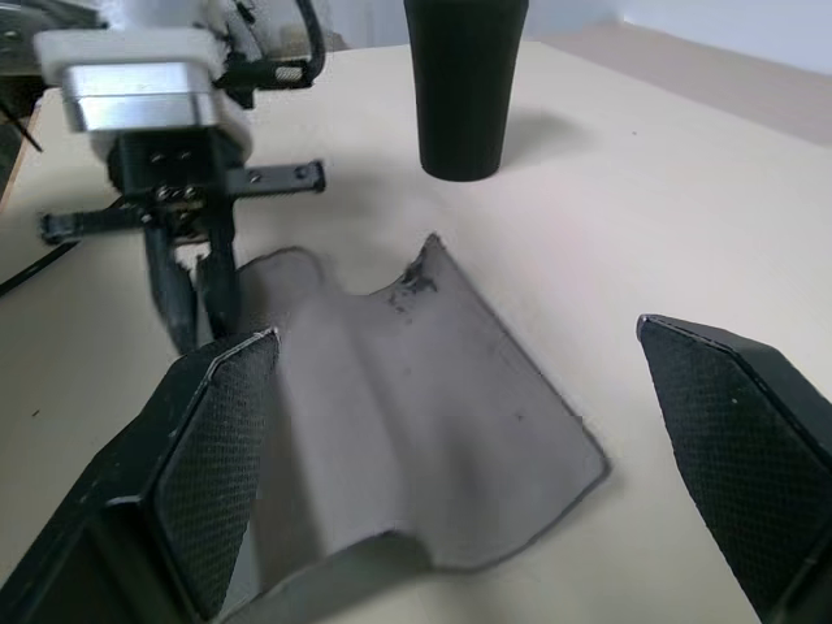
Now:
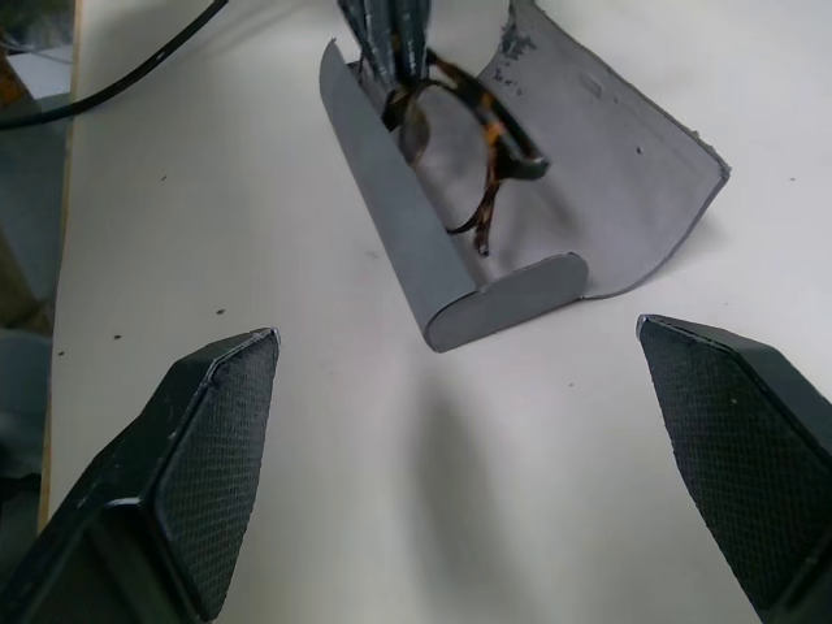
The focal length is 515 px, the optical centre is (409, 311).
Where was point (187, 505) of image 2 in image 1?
on the gripper
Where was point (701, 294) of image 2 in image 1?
[627, 544]
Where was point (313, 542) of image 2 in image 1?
out of view
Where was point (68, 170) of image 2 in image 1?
out of view
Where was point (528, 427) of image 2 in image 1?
out of view
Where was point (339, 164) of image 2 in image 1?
hidden
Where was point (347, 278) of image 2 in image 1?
hidden
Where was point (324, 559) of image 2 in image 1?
out of view
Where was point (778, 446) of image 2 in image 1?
on the gripper
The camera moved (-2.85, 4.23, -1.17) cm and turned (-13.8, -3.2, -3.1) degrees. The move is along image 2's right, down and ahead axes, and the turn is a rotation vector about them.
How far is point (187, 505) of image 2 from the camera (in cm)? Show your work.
Same point in image 1: it moves with the camera, so can't triangulate
Depth ≈ 6.2 cm
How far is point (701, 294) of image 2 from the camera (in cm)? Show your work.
Same point in image 1: (627, 544)
Lens distortion: small
With the camera's turn undone = (627, 544) rotated by (13.8, 3.2, 3.1) degrees = (634, 422)
Disparity in y = 422 - 294 = 128 px
Pixels from centre = 422 - 311 = 111 px
Depth = (focal length * move down - pixels from centre * move ahead) / disparity = (515 * 4.23 - 111 * (-1.17)) / 128 = (2178.45 - (-129.87)) / 128 = 2308.32 / 128 = 18.0 cm
